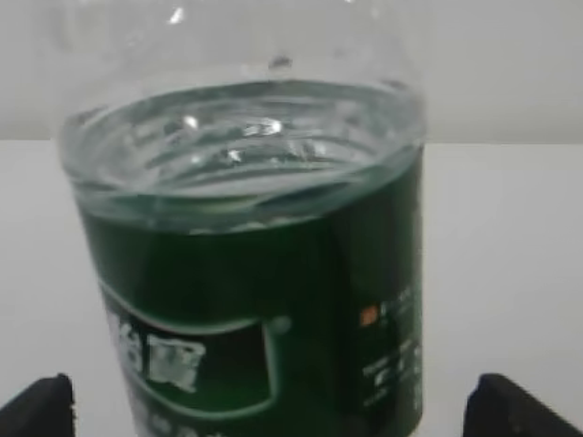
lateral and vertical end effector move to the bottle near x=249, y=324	0.2 cm left, 2.3 cm up
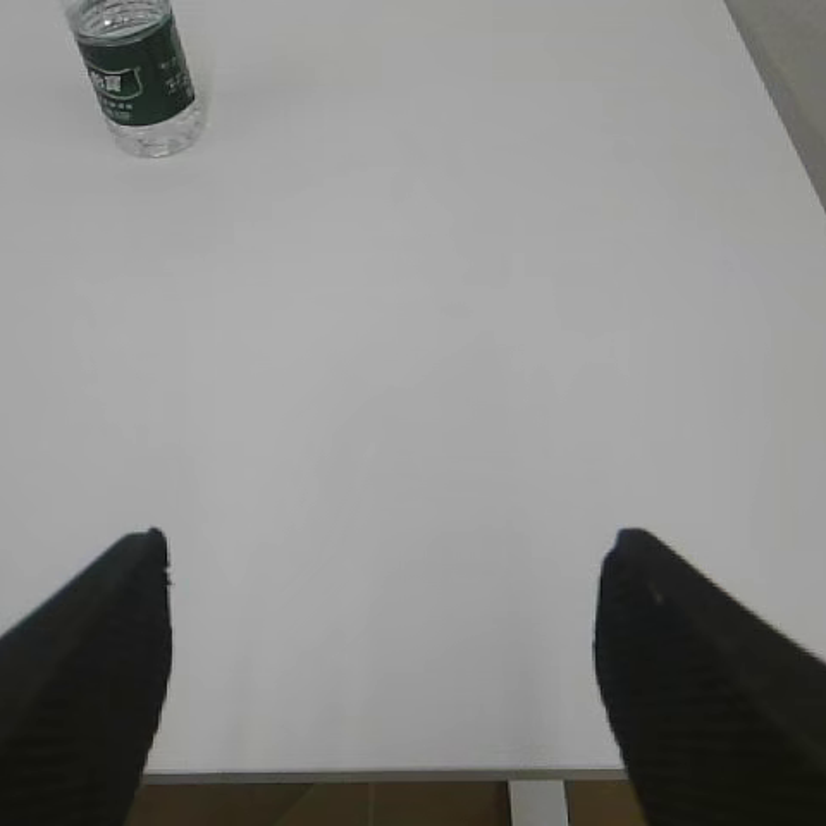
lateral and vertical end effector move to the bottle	13.0 cm left, 2.9 cm up
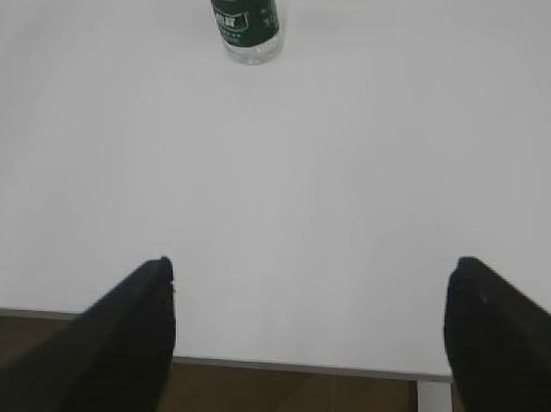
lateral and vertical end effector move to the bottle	4.8 cm left, 1.1 cm up
